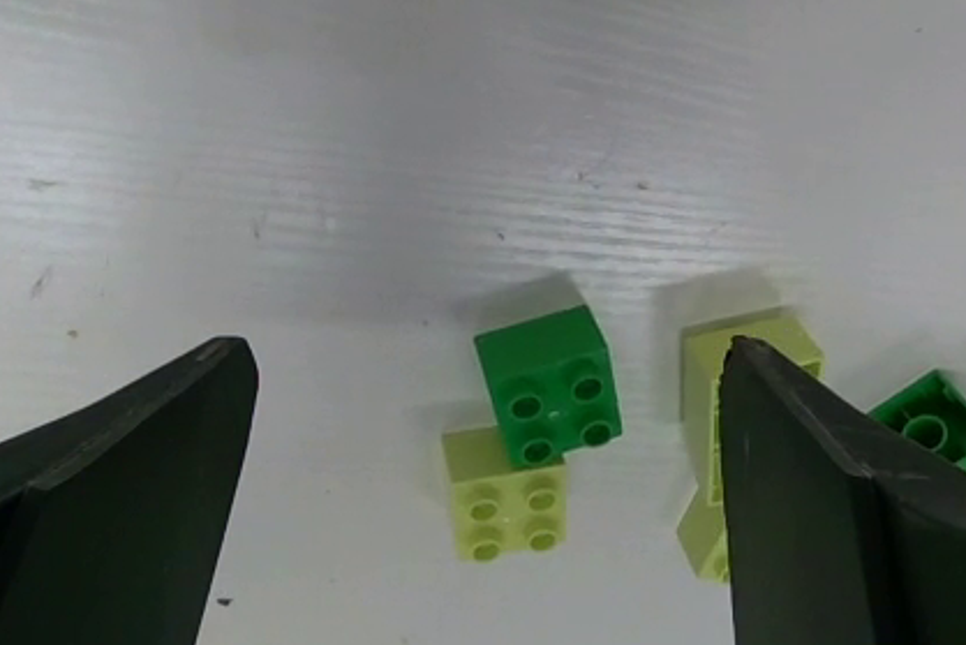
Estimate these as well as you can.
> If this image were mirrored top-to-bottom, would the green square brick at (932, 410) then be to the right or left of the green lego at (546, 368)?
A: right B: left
A: right
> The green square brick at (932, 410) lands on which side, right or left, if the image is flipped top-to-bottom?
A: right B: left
A: right
